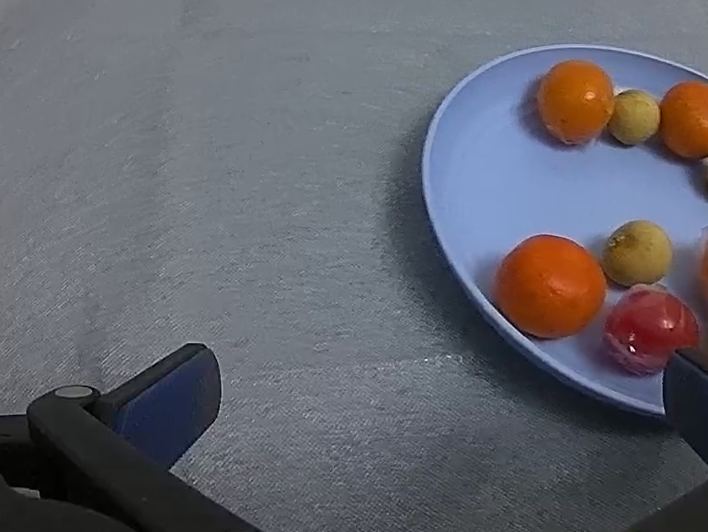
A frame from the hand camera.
The orange fruit located at [550, 288] has a width of 3.8 cm.
Weighing the orange fruit located at [550, 288] against the blue plate for camera distance, the nearer is the orange fruit.
distance from the orange fruit located at [550, 288] to the blue plate located at [499, 180] is roughly 7.4 cm
